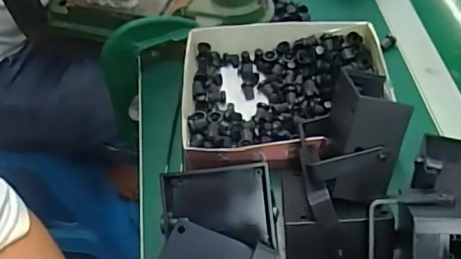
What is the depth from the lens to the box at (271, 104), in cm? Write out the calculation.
Opposite edges: (182, 95), (386, 95)
True size across the view ≈ 21.1 cm
Size in the image = 386 - 182 = 204 px
Focal length ≈ 480 px
Distance = focal length * true size / size in the image = 480 * 21.1 / 204 = 49.6 cm
